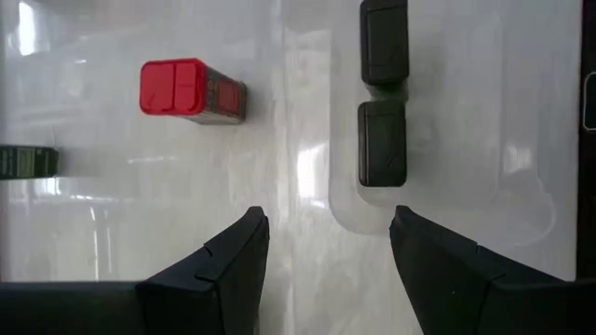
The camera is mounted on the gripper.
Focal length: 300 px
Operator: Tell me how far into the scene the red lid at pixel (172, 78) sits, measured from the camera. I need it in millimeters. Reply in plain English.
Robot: Looking through the camera, the red lid at pixel (172, 78) is about 227 mm away.
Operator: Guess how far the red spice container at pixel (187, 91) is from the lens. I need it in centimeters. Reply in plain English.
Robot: Seen from the camera, the red spice container at pixel (187, 91) lies at a depth of 22.5 cm.
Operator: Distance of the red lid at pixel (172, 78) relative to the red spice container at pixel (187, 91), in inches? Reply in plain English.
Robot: In the real scene, the red spice container at pixel (187, 91) and the red lid at pixel (172, 78) are separated by 0.6 in, point to point.
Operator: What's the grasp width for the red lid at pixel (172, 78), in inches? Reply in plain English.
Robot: To grasp the red lid at pixel (172, 78), the gripper must open about 2.0 in.
